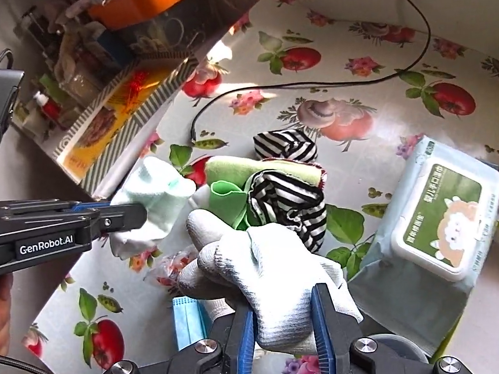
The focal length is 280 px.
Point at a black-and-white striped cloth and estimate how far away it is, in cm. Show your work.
Pixel: (278, 197)
Edge pixels: (250, 184), (326, 226)
Size in the image = √((326 - 250)² + (226 - 184)²) = 87 px
Physical size ≈ 7.7 cm
Distance from the camera = focal length · physical size / size in the image = 280 · 7.7 / 87 = 24.8 cm
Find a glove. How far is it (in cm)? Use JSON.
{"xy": [265, 267], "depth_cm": 11.1}
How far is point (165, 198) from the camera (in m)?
0.197
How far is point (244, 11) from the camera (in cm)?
47.0
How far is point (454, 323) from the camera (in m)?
0.171
